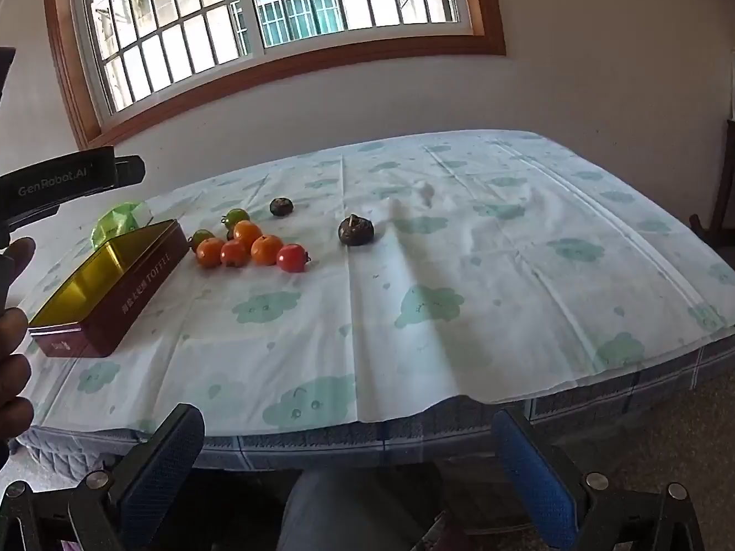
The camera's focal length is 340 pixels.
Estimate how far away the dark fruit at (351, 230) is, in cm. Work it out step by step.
Actual size ≈ 3.9 cm
Edges: (338, 230), (373, 230)
Apparent size = 373 − 338 = 35 px
Depth = focal length × actual size / apparent size = 340 × 3.9 / 35 = 37.9 cm
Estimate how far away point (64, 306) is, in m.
0.363
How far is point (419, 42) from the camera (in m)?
0.770
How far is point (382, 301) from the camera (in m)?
0.282
